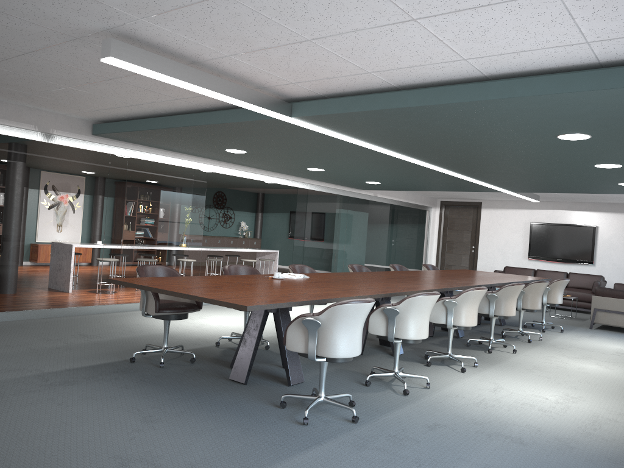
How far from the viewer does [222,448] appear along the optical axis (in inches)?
109

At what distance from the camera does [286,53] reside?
3.22m

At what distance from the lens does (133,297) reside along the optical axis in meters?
6.71

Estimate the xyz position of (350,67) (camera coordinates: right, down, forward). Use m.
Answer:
(0.24, -1.05, 3.41)

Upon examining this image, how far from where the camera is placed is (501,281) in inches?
266

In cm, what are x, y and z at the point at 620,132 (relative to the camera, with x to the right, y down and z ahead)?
(224, -74, 393)

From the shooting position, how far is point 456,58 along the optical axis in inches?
122

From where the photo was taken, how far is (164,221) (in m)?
7.01

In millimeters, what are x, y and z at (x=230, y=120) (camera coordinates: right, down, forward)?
(-712, -987, 4693)

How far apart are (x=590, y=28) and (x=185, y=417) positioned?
2962 millimetres

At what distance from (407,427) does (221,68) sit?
8.55ft

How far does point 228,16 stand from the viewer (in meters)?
2.73

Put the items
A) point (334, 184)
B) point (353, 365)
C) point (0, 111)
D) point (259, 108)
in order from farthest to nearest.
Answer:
point (334, 184) → point (0, 111) → point (353, 365) → point (259, 108)

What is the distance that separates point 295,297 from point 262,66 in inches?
59.9

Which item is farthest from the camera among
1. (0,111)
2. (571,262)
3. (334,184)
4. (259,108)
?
(571,262)

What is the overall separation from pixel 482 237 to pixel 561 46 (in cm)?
1027

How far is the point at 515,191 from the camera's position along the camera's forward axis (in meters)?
8.65

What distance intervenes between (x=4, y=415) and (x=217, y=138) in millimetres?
3330

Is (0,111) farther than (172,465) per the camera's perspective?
Yes

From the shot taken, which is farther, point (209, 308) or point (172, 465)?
point (209, 308)

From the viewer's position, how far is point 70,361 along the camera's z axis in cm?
419

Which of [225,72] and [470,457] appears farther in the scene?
[225,72]

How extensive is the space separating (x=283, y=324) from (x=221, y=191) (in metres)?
12.0
